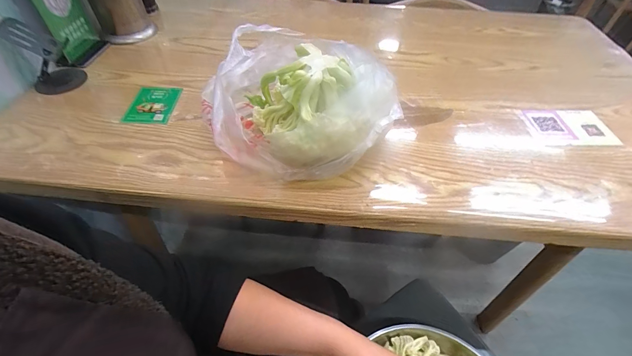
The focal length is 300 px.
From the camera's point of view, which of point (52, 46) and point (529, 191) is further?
point (52, 46)

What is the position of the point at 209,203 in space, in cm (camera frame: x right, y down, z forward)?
(-14.2, 3.4, 39.7)

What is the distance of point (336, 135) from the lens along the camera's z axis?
0.364m

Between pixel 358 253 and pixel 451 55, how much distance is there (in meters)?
0.749

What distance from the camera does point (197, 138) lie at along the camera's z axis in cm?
45.7

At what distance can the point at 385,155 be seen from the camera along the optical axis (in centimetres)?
44.5

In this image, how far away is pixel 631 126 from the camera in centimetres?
51.3

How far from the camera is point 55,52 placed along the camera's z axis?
0.486 meters

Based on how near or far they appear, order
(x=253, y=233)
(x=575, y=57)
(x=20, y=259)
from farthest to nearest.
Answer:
(x=253, y=233) > (x=575, y=57) > (x=20, y=259)

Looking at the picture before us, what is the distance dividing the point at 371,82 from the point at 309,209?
0.599 feet

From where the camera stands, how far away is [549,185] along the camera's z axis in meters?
0.420

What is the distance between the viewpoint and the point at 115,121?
1.553 ft

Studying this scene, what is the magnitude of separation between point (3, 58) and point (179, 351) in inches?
20.97

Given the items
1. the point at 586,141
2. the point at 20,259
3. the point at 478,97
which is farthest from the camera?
the point at 478,97

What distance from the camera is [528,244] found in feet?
3.380

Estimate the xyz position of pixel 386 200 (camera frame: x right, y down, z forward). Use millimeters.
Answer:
(96, 30, 402)

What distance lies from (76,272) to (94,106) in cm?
41.3

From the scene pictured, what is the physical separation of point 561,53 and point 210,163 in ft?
2.573

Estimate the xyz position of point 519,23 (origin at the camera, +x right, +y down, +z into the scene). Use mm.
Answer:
(516, -392, 755)

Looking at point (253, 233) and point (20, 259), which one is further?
point (253, 233)

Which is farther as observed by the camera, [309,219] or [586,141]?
[586,141]

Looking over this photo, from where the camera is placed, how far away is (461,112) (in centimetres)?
52.6

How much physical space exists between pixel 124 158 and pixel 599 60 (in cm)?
94.2
